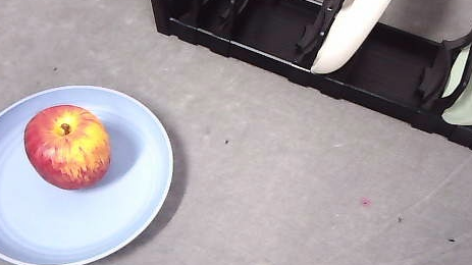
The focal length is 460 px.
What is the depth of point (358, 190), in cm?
48.0
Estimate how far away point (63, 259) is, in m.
0.423
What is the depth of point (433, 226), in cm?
46.6
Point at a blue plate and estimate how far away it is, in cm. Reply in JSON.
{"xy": [35, 224], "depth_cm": 44.5}
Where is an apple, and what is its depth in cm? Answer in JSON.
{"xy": [66, 138], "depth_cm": 40.6}
